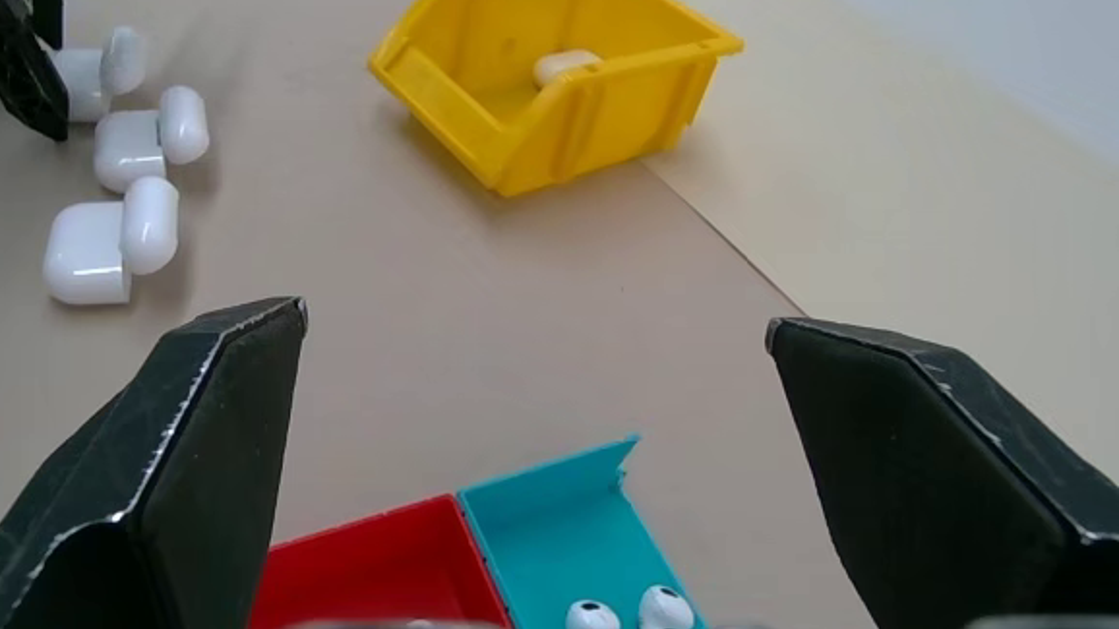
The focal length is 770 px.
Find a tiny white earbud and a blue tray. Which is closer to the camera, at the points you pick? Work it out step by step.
Tiny white earbud: at (136, 140), depth ≈ 34.4 cm
Blue tray: at (562, 535), depth ≈ 26.1 cm
Compare the depths: 26.1 < 34.4
Answer: blue tray
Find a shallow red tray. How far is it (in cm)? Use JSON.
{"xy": [407, 564], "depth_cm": 23.9}
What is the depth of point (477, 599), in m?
0.224
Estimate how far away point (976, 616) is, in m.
0.063
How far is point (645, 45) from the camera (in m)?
0.455
